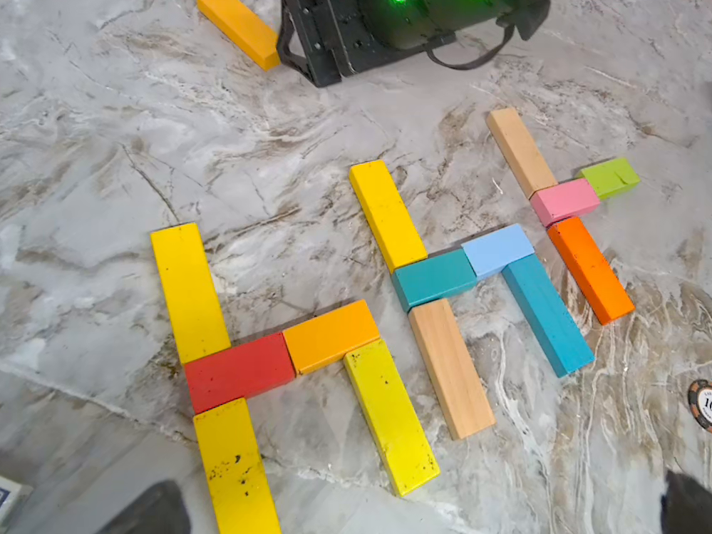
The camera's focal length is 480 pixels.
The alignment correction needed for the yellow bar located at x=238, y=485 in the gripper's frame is 10.3 cm to the left and 15.3 cm down.
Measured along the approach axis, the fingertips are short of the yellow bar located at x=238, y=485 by 11.9 cm.
